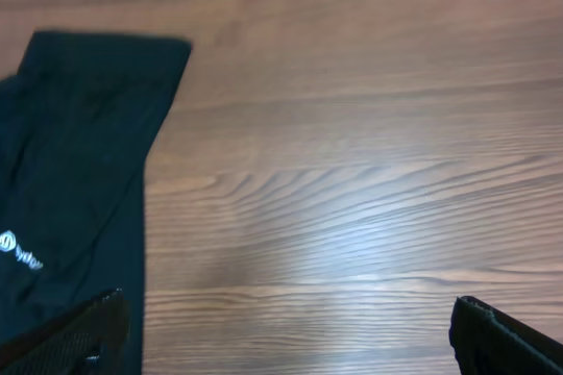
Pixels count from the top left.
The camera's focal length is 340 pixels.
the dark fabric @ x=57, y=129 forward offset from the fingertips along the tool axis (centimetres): 30.3
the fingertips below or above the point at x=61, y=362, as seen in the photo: above
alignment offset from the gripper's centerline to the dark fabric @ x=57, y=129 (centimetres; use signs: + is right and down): [-26.9, 3.6]
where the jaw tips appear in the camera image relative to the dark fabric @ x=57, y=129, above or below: below
